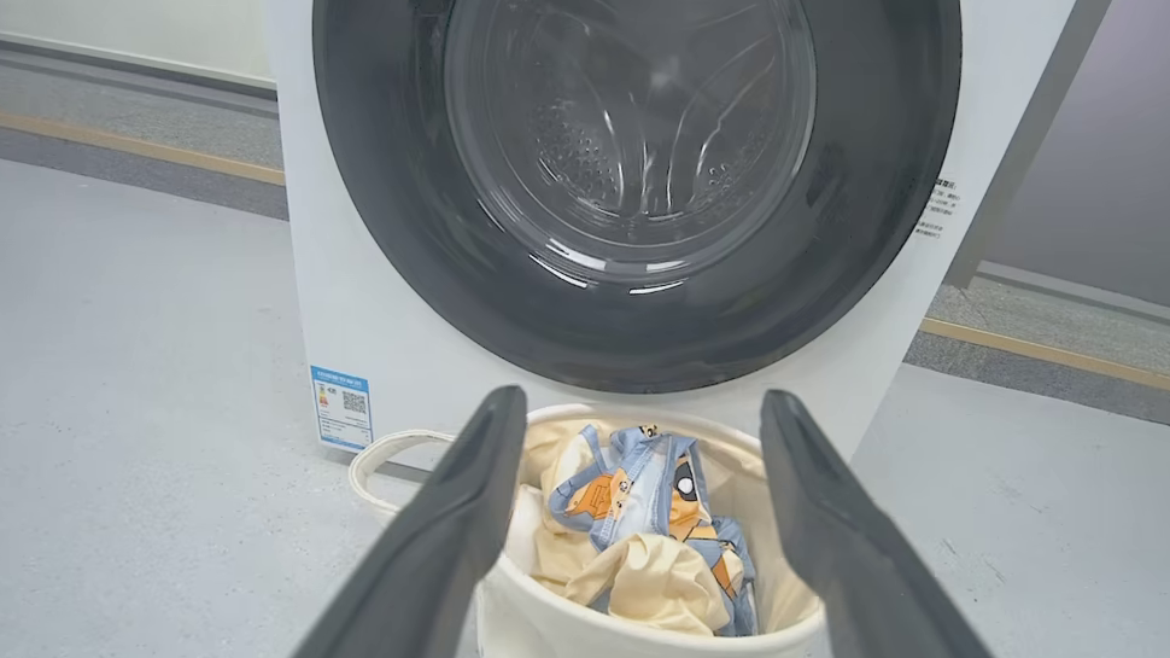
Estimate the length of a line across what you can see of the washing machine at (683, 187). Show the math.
Actual size ~ 62.0 cm
Edge pixels: (287, 187), (986, 187)
Size in pixels = 986 - 287 = 699 px
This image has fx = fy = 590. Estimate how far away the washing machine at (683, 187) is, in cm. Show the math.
Distance from the camera = focal length * actual size / size in pixels = 590 * 62.0 / 699 = 52.3 cm
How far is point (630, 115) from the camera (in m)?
0.51
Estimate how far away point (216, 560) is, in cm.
59.0
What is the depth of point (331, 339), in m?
0.63
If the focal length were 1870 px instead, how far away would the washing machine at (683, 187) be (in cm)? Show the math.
Distance from the camera = focal length * actual size / size in pixels = 1870 * 62.0 / 699 = 165.9 cm
